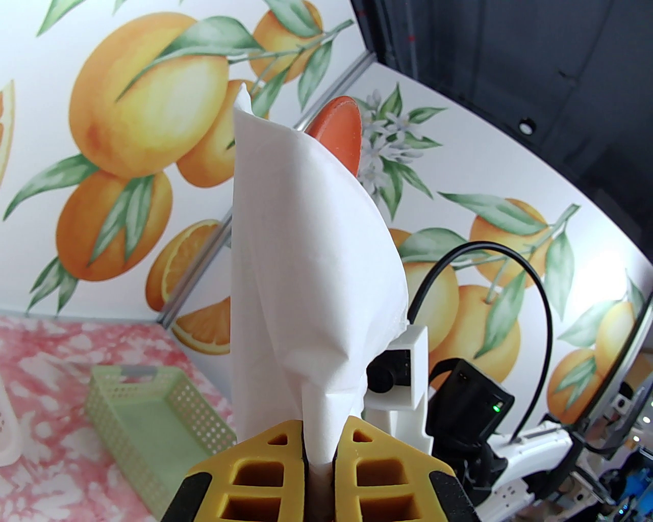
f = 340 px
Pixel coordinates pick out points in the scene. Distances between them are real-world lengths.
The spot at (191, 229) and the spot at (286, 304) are 75.6 cm apart.
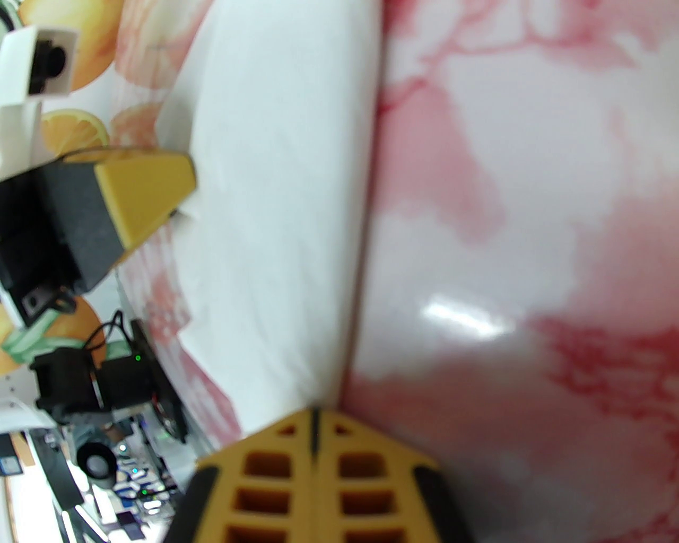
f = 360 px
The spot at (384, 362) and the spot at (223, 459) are 4.1 cm apart.
